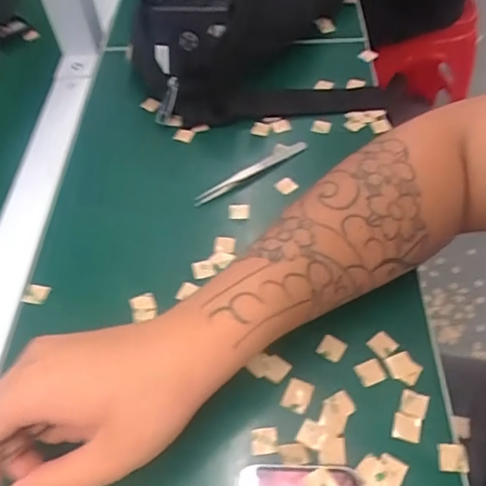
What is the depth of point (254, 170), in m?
0.43
